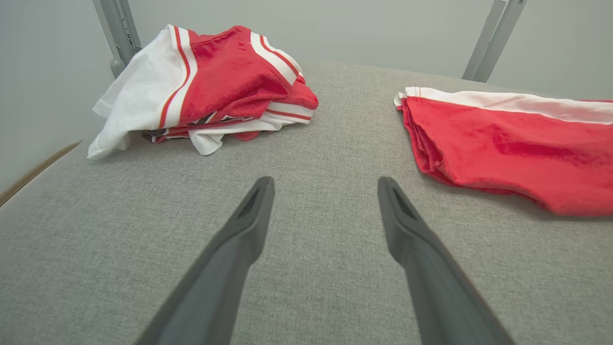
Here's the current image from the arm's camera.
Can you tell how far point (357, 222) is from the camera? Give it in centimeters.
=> 19.4 centimeters, roughly.
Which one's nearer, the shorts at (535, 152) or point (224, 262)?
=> Point (224, 262), it seems.
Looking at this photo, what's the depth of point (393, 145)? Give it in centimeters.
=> Estimated at 25.7 centimeters.
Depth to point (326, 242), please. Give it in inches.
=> 7.2 inches or so.
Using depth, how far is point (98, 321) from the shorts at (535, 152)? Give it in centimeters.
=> I get 36.2 centimeters.
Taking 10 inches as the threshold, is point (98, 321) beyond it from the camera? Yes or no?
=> No.
